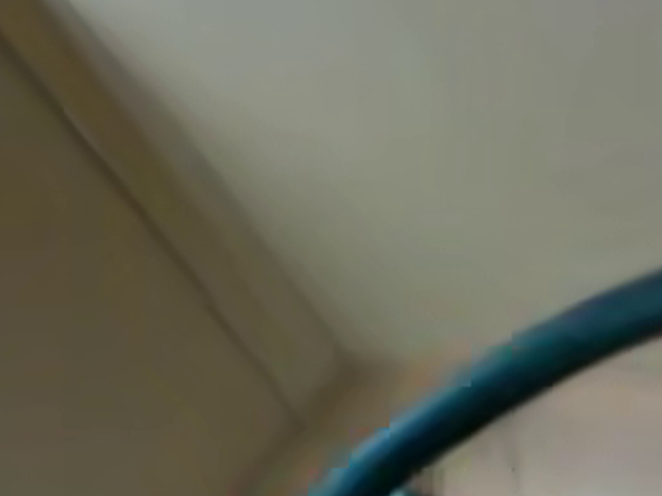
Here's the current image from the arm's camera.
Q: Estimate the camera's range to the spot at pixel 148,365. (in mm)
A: about 1012 millimetres
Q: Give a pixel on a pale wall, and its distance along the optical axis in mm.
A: 635,21, 589 millimetres
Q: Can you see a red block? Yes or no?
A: no
